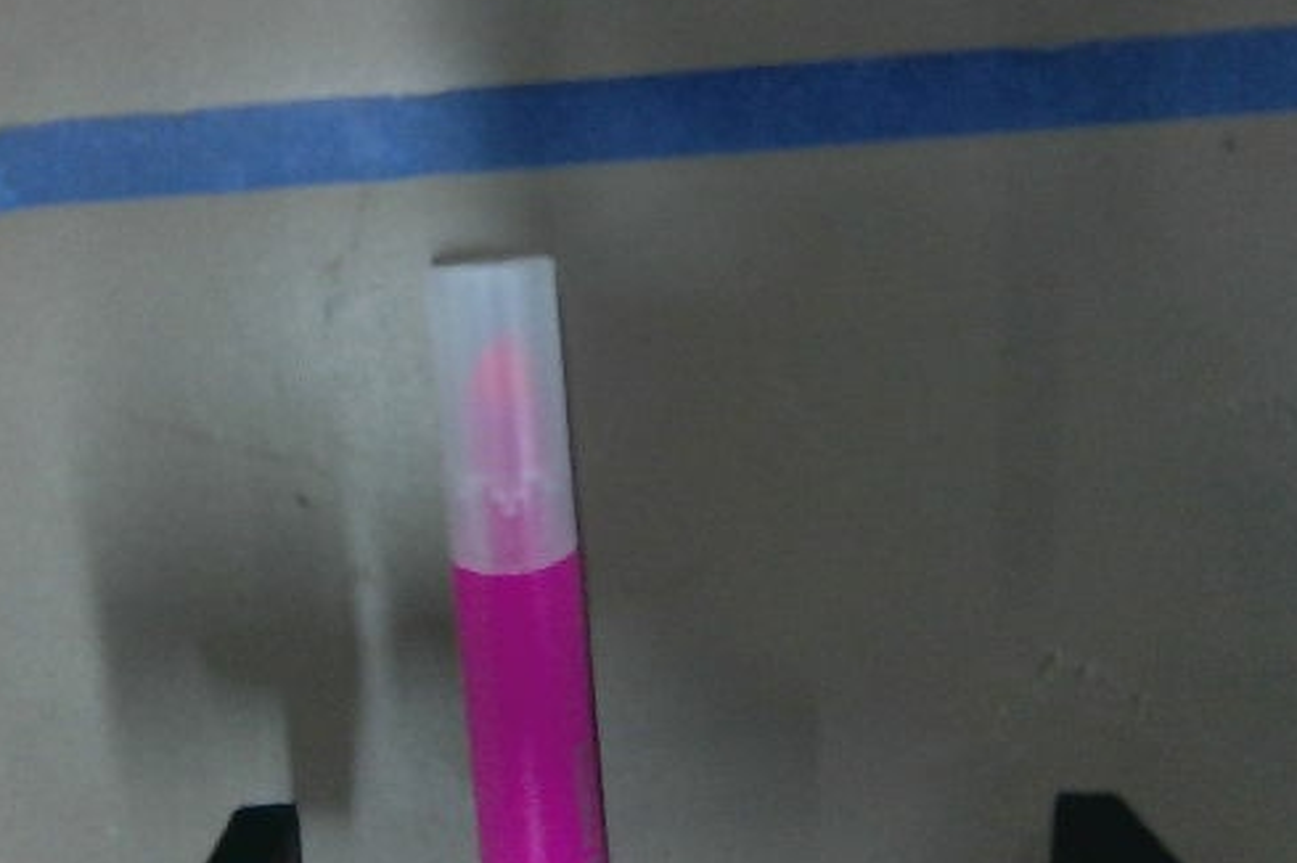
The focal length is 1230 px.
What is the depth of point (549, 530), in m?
0.150
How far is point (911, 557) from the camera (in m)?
0.159
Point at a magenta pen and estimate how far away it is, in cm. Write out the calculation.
Location: (522, 618)
Endpoints: (462, 646), (585, 634)
Size in the image = √((585 - 462)² + (646 - 634)²) = 124 px
True size ≈ 1.6 cm
Depth = focal length · true size / size in the image = 1230 · 1.6 / 124 = 15.9 cm
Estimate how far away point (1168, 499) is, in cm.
15.8
